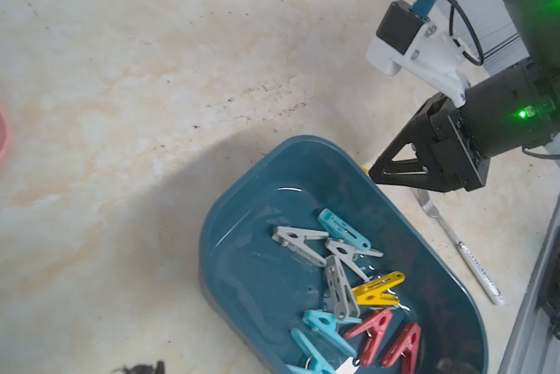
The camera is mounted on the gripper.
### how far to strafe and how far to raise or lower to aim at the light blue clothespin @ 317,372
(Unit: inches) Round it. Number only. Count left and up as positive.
[-1, -5]

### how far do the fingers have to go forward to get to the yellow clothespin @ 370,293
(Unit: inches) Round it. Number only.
6

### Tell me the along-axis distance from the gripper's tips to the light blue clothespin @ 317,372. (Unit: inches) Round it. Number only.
4

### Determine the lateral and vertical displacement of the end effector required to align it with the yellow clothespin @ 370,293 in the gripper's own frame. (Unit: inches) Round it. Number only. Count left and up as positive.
[-3, -5]

